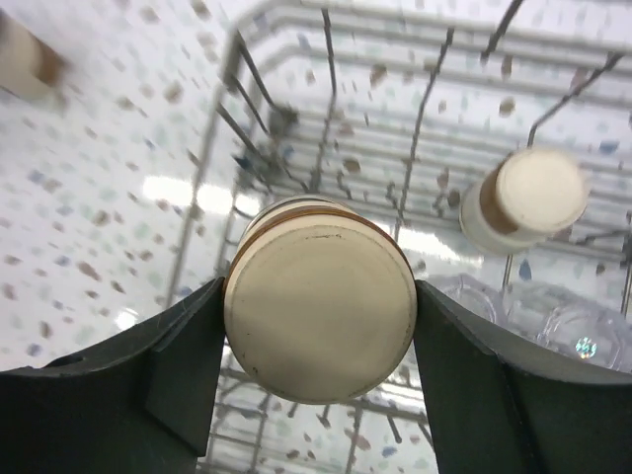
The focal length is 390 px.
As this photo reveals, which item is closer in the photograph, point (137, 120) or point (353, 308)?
point (353, 308)

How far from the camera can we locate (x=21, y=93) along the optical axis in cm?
42.0

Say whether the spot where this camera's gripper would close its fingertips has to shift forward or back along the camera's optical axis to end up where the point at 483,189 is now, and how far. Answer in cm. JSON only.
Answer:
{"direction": "forward", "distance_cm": 16.5}

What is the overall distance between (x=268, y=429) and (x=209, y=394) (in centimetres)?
32.0

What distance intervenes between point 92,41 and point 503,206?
483 mm

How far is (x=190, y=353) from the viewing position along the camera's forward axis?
0.103 metres

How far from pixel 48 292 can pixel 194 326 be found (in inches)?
16.87

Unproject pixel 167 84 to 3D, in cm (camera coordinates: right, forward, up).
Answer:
(-17.8, 43.8, 18.0)

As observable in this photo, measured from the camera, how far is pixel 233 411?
1.340 feet

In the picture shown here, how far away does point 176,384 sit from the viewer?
94mm

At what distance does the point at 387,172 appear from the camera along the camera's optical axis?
412 millimetres

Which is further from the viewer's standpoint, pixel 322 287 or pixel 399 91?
pixel 399 91

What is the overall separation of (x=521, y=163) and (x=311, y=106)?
231 millimetres

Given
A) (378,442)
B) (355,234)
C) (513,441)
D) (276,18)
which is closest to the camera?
(513,441)

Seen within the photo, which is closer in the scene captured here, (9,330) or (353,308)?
(353,308)

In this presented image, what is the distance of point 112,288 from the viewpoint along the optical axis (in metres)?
0.428

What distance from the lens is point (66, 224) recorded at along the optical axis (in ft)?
1.433

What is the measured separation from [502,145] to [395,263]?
34.3cm

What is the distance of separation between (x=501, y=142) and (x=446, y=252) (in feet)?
0.423

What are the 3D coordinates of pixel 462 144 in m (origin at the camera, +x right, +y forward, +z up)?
(0.146, 0.408, 0.104)

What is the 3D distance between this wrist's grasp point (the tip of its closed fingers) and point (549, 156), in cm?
22.7

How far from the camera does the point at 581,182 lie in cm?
27.7

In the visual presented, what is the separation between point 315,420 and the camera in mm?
402

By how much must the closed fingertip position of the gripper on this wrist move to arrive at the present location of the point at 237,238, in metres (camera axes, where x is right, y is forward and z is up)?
(-0.092, 0.272, 0.023)

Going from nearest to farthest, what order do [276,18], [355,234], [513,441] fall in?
[513,441]
[355,234]
[276,18]

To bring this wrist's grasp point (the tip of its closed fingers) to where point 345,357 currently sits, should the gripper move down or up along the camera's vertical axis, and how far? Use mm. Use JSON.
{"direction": "down", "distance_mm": 20}

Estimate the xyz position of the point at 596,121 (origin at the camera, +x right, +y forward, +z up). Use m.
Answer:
(0.284, 0.398, 0.126)
